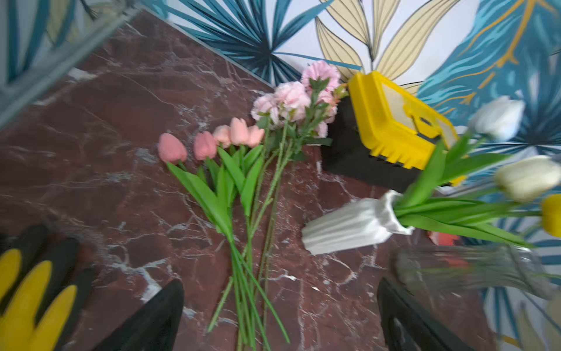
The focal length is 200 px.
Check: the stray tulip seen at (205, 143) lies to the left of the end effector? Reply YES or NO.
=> YES.
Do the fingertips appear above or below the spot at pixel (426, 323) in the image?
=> Above.
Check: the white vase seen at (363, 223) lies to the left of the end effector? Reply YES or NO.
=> NO.
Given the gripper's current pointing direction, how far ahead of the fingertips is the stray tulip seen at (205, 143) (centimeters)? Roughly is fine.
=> 24 centimeters.
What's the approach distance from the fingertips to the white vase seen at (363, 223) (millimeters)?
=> 143 millimeters.
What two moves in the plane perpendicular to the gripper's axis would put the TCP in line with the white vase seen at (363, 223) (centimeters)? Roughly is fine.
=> 11 centimeters right, 8 centimeters down.
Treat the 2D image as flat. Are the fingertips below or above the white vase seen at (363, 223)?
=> Below.
